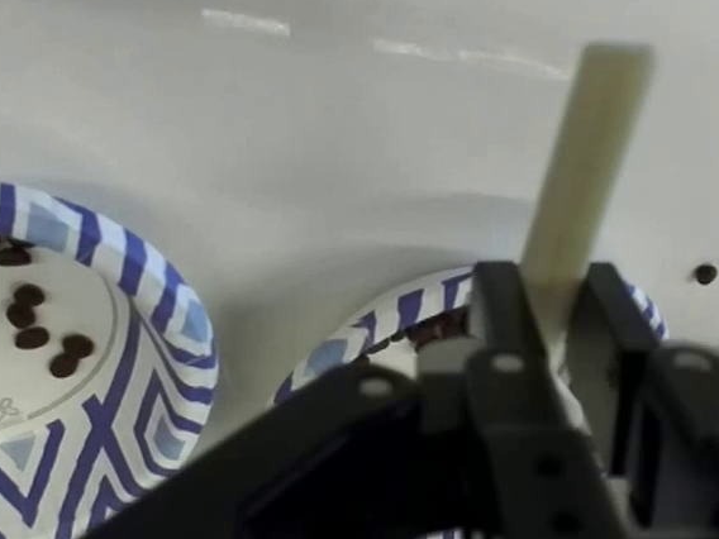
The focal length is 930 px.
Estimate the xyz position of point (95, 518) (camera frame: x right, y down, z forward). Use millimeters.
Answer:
(-80, 75, 285)

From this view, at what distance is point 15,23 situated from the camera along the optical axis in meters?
0.217

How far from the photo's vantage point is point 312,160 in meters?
0.265

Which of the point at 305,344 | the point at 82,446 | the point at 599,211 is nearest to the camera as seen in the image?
the point at 599,211

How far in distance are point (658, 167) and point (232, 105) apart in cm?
14.5

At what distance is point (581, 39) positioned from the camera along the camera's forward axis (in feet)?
0.857

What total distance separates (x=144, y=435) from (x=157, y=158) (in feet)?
0.278

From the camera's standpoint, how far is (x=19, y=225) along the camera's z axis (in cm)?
21.1

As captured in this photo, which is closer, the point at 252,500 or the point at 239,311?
the point at 252,500

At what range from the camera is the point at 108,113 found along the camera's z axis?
239 millimetres

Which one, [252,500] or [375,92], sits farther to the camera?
[375,92]

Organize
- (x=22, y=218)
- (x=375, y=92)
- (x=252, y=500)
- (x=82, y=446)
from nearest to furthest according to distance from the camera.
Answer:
(x=252, y=500)
(x=22, y=218)
(x=375, y=92)
(x=82, y=446)

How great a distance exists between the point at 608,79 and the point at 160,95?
0.435 ft

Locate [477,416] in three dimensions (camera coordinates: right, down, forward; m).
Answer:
(0.015, 0.018, 0.115)

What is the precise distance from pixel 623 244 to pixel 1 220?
0.208 m

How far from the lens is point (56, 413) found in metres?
0.298

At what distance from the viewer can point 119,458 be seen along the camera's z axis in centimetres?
28.5

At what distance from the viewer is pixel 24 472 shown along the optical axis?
0.295 meters

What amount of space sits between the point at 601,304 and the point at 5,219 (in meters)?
0.133

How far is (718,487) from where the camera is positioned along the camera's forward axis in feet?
0.329

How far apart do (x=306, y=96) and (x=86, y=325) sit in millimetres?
98

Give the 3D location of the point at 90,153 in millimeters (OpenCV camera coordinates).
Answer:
(-71, -31, 246)
